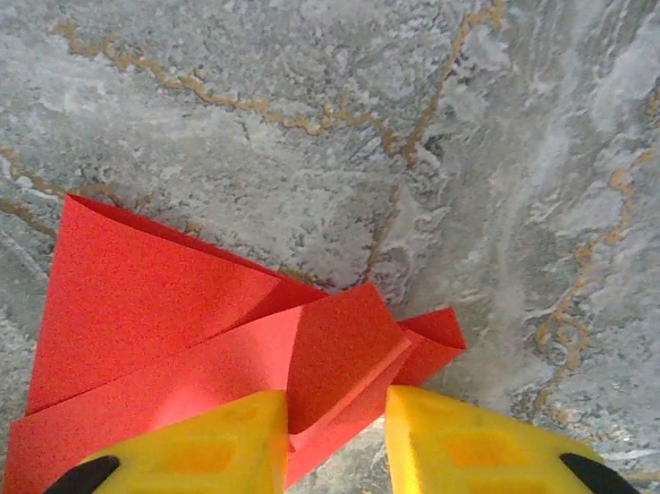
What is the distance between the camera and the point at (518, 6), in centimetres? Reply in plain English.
From the viewpoint of this photo, the point at (518, 6) is 7.2 cm away.
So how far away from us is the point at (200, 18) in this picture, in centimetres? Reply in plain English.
The depth of the point at (200, 18) is 8.2 cm.
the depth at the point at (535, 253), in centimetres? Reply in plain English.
From where the picture was taken, the point at (535, 253) is about 8.1 cm away.
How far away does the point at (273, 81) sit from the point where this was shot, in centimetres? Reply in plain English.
The point at (273, 81) is at a depth of 8.2 cm.
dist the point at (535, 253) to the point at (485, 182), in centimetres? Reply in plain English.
The distance of the point at (535, 253) from the point at (485, 182) is about 1.6 cm.
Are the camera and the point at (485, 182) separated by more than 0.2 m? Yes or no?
No.
